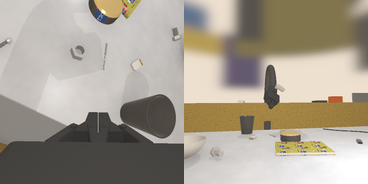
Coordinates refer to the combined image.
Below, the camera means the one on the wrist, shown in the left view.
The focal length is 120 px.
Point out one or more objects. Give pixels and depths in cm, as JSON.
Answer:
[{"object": "cup", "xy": [156, 115], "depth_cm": 27.7}, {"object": "plug", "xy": [136, 64], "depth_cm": 33.3}, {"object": "can", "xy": [106, 10], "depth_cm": 27.8}, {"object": "nut", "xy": [81, 48], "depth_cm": 27.1}]

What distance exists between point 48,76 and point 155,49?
0.345 metres

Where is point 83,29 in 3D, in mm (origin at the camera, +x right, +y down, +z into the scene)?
(-21, -151, 288)

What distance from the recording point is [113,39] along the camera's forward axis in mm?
322

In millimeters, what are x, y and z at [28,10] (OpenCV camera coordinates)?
(-128, -164, 243)

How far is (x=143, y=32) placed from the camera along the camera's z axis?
0.373 meters

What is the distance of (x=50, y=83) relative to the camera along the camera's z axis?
9.60 inches

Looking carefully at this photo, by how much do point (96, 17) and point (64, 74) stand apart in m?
0.168

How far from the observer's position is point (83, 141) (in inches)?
3.89

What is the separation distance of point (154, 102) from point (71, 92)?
18.8 cm

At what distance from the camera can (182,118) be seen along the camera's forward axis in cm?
40.4

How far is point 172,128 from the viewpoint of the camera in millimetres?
239

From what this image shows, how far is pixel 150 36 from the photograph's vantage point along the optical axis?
0.385 metres

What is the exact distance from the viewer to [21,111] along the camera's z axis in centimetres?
94.5
